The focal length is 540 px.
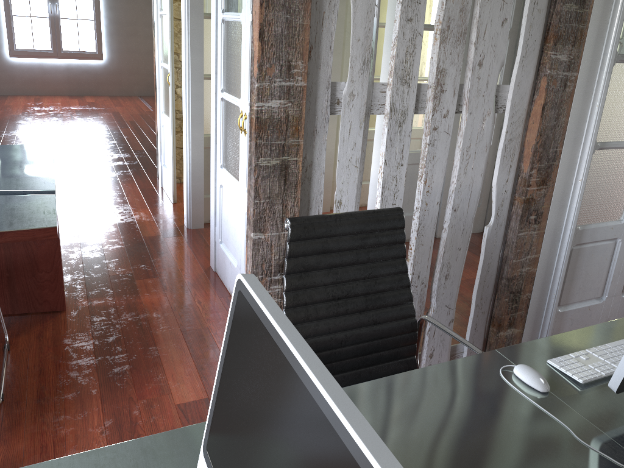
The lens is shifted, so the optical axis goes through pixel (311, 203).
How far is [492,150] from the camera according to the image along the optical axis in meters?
4.34

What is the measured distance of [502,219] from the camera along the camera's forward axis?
8.11ft

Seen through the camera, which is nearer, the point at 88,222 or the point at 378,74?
the point at 88,222

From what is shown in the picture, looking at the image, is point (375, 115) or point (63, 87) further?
point (63, 87)

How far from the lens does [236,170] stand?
9.85 ft

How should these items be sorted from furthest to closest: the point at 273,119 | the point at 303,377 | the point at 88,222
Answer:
the point at 88,222 > the point at 273,119 > the point at 303,377

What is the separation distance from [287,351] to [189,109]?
3.52 metres

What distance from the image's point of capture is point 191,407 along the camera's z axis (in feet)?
7.58

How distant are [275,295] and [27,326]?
5.20 feet

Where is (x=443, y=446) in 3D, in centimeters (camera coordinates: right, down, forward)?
(28, 53, 117)

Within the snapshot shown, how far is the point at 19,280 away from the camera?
112 inches

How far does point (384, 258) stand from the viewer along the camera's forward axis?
179 centimetres

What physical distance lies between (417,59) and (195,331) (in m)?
1.80

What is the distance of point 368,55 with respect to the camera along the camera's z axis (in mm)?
1926

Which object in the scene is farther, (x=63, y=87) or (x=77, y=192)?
(x=63, y=87)

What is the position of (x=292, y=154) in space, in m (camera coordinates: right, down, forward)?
(-0.07, -0.17, 1.87)

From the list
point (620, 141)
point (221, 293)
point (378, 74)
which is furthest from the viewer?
point (378, 74)

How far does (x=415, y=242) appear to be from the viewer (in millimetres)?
2294

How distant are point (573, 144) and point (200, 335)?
205 centimetres

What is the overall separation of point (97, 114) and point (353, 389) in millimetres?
8330

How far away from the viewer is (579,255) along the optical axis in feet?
9.24

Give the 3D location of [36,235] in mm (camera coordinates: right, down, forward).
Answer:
(-1218, 140, 2388)

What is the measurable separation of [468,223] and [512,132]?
44cm
